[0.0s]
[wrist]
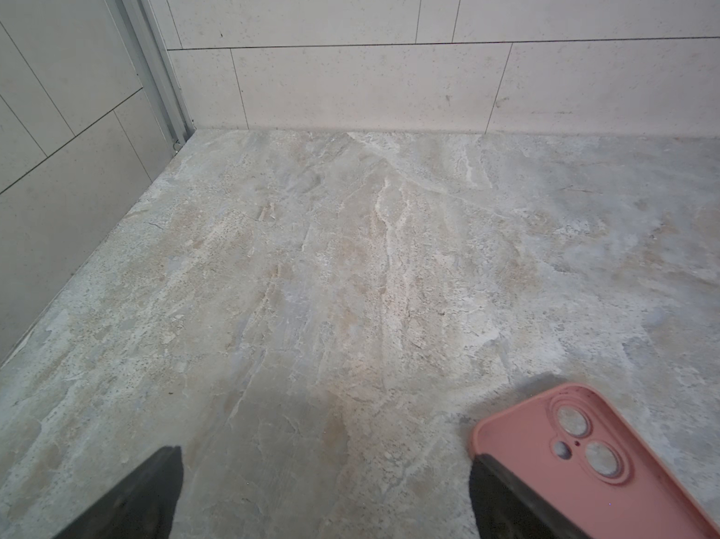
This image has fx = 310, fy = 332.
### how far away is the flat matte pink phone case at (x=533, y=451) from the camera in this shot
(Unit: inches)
6.0

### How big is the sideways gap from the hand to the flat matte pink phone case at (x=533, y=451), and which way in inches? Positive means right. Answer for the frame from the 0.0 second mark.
4.1

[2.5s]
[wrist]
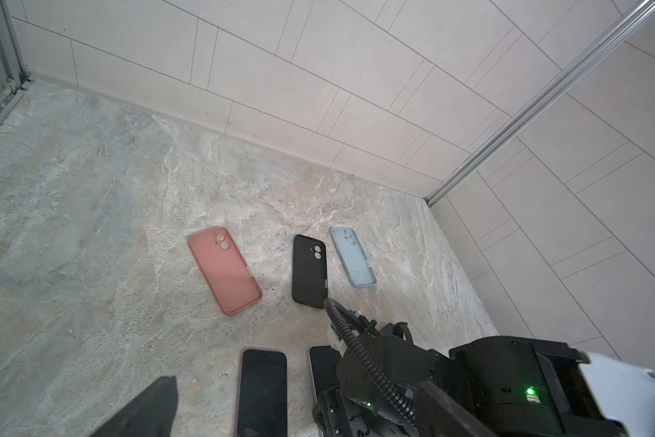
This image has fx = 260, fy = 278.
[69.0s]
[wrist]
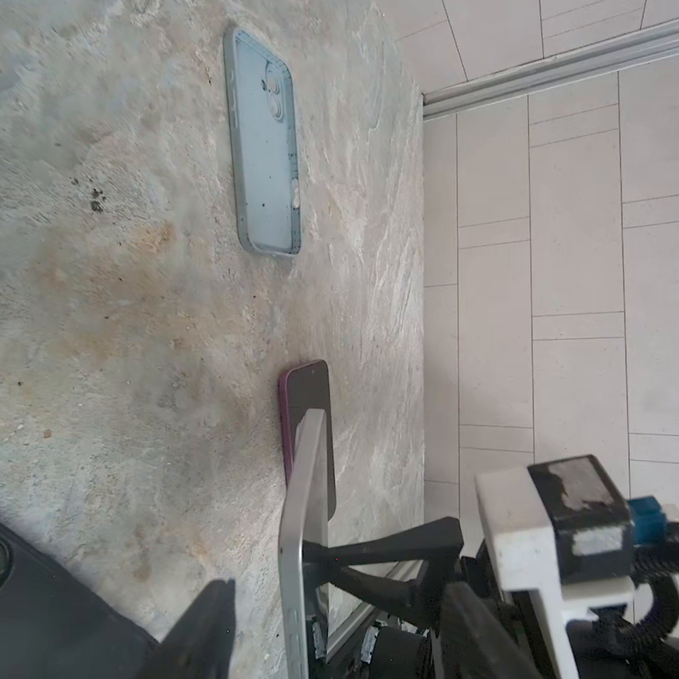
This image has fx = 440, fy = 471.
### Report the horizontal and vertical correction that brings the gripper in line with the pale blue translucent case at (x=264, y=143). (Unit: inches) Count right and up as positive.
-2.2, 2.8

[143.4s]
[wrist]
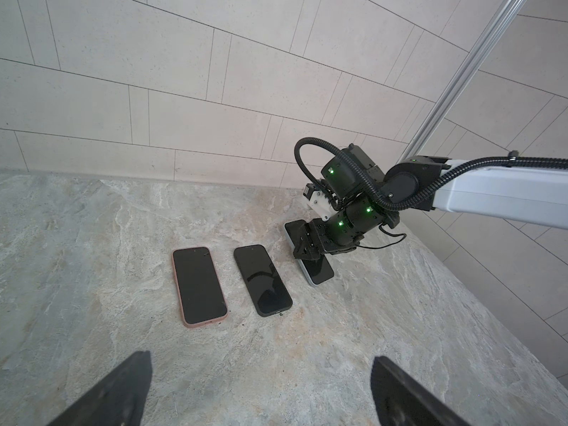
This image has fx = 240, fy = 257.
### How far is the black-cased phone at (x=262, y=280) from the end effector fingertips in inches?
14.8

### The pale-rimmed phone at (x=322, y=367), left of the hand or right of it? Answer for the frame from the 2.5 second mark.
right

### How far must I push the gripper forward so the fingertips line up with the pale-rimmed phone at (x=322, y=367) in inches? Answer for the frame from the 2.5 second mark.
9.1

